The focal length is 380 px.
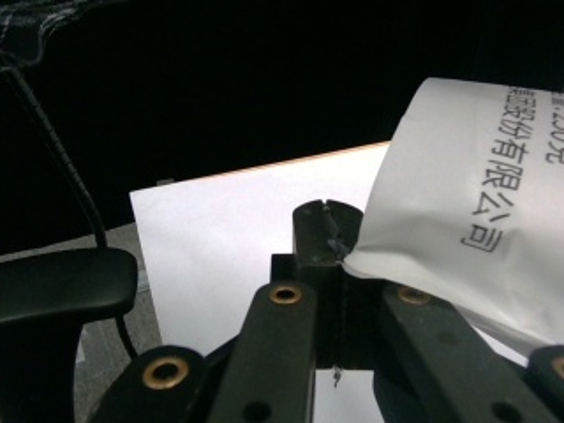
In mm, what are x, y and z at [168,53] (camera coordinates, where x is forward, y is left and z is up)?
(992, 293, 407)

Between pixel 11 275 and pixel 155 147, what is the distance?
0.81 meters

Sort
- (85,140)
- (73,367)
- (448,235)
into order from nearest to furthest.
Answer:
(448,235), (73,367), (85,140)

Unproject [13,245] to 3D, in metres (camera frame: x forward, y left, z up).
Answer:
(1.196, 0.829, -0.106)

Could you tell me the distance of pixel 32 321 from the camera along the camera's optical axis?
0.32m

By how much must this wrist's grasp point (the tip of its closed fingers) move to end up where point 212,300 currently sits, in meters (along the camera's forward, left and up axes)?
(0.165, 0.062, -0.058)

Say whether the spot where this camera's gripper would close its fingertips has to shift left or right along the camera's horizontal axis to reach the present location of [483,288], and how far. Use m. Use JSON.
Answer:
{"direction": "right", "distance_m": 0.028}

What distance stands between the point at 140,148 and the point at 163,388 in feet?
3.71

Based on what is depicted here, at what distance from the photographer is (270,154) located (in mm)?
1247

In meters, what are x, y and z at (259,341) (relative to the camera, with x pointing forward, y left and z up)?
(0.061, 0.003, -0.021)

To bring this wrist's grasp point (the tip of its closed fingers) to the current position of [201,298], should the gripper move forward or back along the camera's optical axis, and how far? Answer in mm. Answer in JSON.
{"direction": "forward", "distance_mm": 167}

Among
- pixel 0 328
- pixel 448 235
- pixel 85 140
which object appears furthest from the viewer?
pixel 85 140

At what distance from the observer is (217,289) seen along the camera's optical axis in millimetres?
286

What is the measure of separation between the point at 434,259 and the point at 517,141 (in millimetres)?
31

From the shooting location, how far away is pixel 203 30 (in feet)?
3.25

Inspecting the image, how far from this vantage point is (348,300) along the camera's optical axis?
79mm

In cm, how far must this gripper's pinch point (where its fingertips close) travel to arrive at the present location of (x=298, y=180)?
31.6

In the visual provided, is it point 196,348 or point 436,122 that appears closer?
point 436,122

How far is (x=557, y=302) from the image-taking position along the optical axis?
7.1 centimetres

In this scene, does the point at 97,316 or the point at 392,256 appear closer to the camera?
the point at 392,256

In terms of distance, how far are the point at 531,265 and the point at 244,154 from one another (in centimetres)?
117.2

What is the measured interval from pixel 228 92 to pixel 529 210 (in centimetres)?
109.5

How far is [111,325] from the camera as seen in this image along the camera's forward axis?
3.637ft

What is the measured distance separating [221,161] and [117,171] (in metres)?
0.30

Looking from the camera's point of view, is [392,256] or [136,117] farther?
[136,117]

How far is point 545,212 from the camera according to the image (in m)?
0.07

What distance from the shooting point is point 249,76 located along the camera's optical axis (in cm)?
109.0
